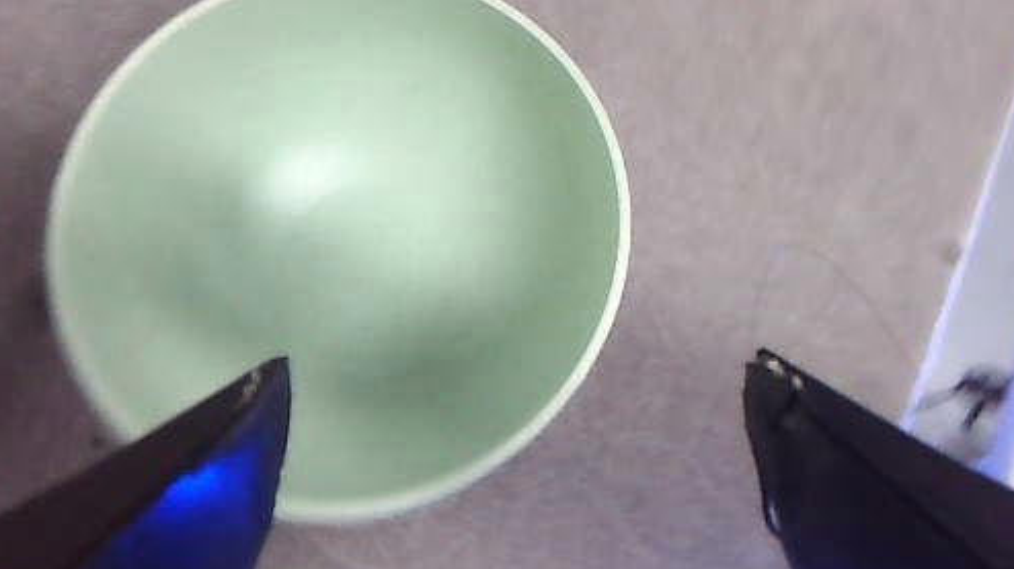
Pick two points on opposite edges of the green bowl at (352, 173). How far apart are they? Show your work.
Real size ≈ 15.4 cm
Edge pixels: (91, 106), (592, 361)
Apparent size = √((592 - 91)² + (361 - 106)²) = 562 px
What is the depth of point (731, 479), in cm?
33.7
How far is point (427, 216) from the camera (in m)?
0.34
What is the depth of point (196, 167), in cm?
29.5
